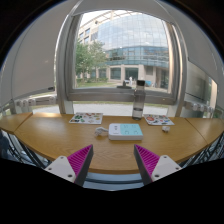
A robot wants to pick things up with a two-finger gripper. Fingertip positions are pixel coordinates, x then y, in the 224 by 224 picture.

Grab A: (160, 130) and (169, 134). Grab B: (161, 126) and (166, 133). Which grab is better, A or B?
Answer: B

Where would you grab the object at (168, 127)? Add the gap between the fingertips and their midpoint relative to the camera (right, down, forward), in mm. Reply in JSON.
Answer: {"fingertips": [[161, 128], [169, 131]], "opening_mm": 58, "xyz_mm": [303, 104, 426]}

